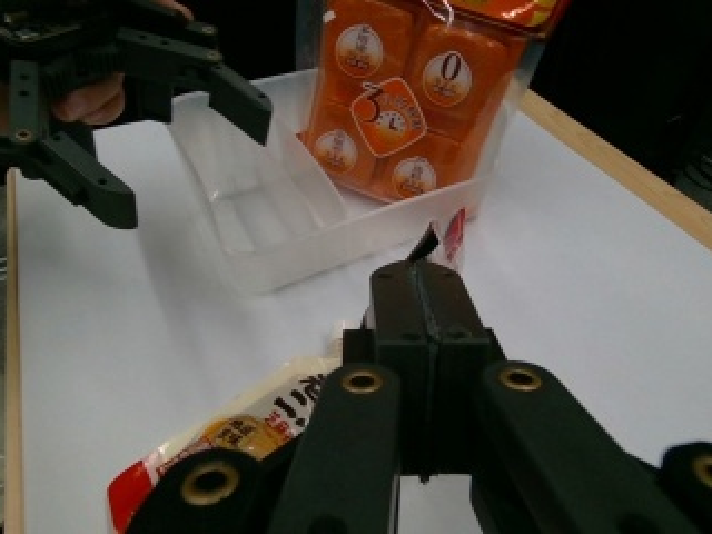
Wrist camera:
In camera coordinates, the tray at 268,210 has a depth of 408 mm.
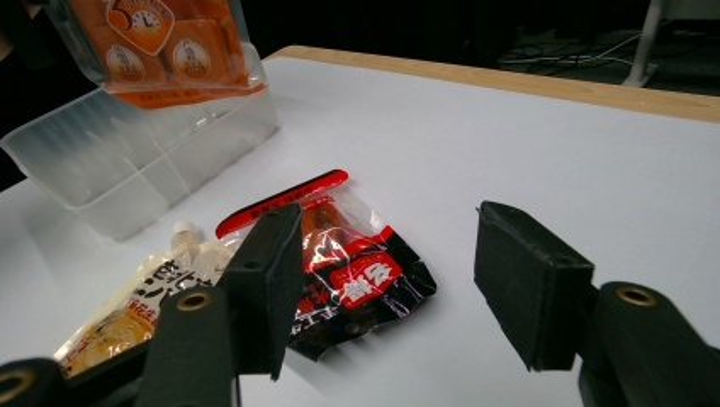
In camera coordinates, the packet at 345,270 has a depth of 241 mm.
